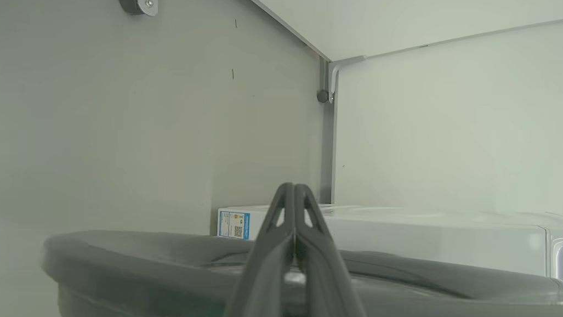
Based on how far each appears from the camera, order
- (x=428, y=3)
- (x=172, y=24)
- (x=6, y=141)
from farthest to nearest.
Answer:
1. (x=428, y=3)
2. (x=172, y=24)
3. (x=6, y=141)

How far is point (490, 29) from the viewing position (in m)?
0.82

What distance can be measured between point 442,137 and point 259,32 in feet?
2.32

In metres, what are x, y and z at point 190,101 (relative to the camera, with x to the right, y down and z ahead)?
(-0.196, -0.124, 0.605)

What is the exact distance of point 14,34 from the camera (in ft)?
1.22

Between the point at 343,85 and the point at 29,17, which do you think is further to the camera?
the point at 343,85

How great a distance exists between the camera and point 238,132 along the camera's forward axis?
0.72m

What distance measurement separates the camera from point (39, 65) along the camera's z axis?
396mm

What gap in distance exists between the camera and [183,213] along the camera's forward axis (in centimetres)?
59.5

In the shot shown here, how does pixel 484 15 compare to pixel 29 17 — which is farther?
pixel 484 15

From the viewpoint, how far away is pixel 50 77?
0.41 m

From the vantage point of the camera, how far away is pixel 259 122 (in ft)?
2.61

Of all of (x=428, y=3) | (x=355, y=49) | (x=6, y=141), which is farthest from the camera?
(x=355, y=49)

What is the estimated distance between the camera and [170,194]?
1.875 ft

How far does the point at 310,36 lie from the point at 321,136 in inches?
15.71

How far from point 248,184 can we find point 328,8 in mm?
579

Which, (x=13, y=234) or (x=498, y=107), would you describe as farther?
(x=498, y=107)

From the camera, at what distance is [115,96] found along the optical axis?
48.3cm

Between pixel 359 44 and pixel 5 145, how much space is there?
1.01m

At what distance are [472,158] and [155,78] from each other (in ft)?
3.12

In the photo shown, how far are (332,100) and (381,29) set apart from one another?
1.163ft

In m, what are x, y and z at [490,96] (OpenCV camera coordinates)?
(0.695, -0.206, 0.847)

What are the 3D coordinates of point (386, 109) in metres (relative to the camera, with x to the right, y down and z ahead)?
(0.416, -0.193, 1.043)
